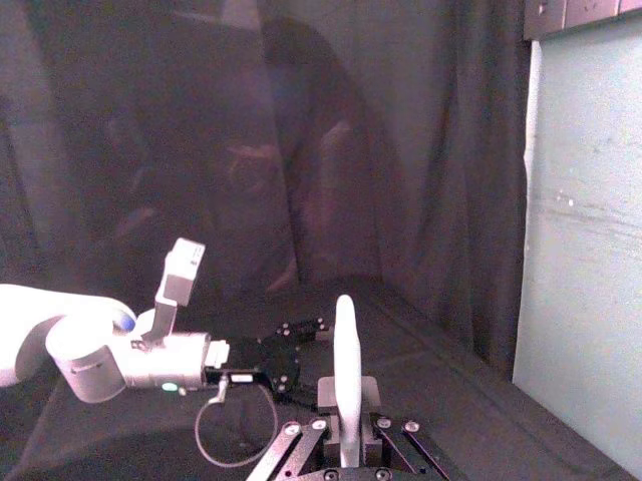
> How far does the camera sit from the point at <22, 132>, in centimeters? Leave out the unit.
69.8
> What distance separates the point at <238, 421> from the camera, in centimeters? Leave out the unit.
49.7
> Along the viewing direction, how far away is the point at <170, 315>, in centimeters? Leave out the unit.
35.8
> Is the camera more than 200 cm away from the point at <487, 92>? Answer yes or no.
No
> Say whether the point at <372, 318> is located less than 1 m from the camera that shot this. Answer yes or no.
Yes
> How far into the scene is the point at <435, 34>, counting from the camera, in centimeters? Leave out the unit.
74.9
